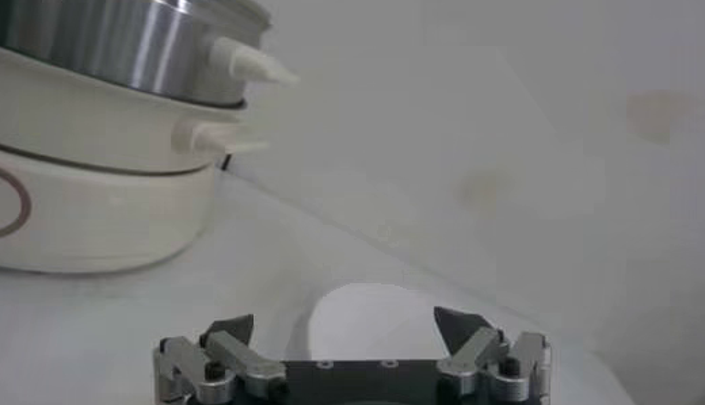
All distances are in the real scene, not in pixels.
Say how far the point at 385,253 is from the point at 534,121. 26.9cm
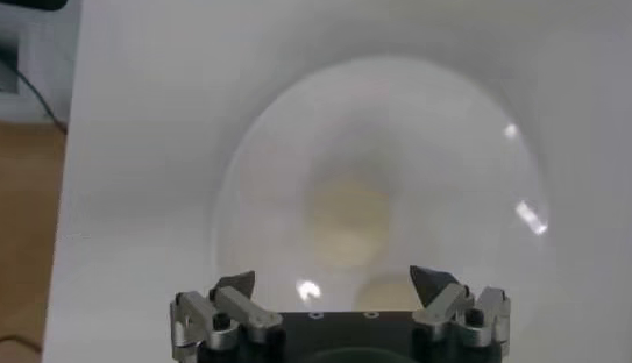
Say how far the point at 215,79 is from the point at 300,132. 8.5cm
